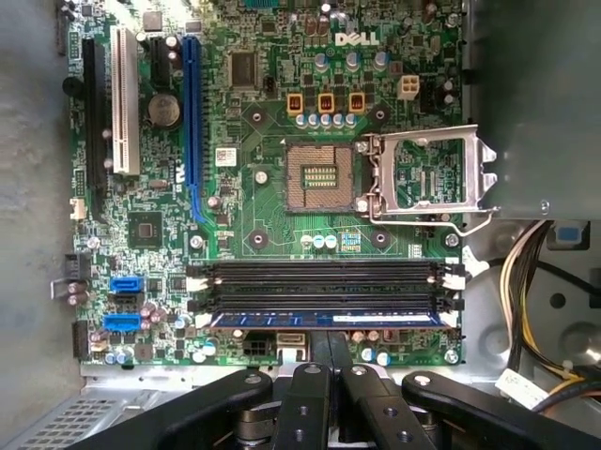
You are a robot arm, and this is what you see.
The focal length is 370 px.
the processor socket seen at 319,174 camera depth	0.227 metres
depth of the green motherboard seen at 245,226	0.231 metres
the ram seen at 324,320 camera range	0.212 metres
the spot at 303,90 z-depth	0.227 metres
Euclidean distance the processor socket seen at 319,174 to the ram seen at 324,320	0.087 metres
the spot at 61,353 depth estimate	0.229 metres
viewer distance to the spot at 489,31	0.206 metres
